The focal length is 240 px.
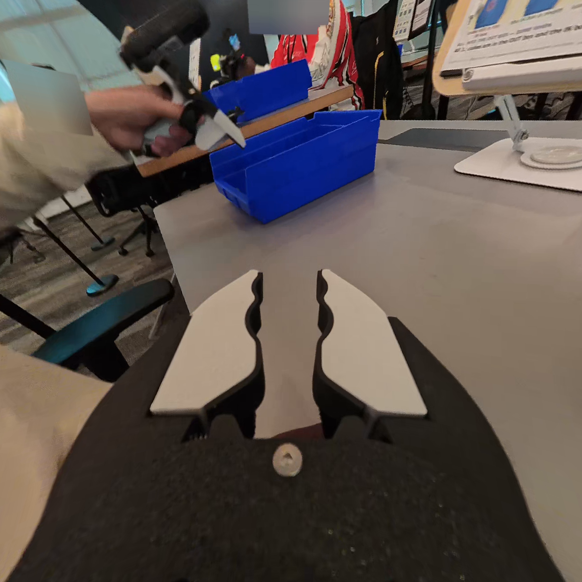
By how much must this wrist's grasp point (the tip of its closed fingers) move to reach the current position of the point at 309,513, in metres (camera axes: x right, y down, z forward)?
(0.004, 0.048, -0.101)

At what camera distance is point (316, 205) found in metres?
0.456

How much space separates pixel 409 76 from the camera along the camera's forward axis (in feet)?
11.587

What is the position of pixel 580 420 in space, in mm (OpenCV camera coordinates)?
(179, 80, 151)

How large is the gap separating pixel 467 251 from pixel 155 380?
12.79 inches

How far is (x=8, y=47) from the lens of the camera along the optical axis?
3102mm

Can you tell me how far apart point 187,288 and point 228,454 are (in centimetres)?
33.7

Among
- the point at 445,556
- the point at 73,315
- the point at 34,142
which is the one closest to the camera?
the point at 445,556

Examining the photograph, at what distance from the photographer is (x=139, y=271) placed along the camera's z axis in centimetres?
203.9

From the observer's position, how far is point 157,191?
72.10 inches

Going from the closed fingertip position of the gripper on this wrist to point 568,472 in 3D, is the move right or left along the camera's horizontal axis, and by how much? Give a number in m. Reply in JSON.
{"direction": "right", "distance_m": 0.155}

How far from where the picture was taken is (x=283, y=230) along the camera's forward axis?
413 mm

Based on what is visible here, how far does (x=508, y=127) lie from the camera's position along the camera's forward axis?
389 mm

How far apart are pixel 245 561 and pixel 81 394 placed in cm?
38.3

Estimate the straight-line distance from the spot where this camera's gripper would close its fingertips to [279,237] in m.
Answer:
0.270

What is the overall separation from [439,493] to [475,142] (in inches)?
25.98

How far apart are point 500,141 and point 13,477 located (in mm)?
806

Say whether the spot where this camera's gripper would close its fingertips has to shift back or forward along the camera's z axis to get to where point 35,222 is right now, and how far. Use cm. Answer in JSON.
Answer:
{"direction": "forward", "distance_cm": 144.9}

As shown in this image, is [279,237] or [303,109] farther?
[303,109]

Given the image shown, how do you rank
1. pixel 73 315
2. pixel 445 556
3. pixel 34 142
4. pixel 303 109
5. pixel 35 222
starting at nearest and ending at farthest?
1. pixel 445 556
2. pixel 34 142
3. pixel 303 109
4. pixel 35 222
5. pixel 73 315

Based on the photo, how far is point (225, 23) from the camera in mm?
2983

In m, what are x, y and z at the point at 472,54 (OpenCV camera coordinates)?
(0.243, -0.316, 0.326)

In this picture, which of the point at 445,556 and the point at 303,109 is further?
the point at 303,109

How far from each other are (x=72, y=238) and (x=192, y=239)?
3.715 meters

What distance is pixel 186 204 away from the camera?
2.073 ft

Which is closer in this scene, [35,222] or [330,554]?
[330,554]

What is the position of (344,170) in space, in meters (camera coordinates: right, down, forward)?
(0.103, -0.230, 0.466)
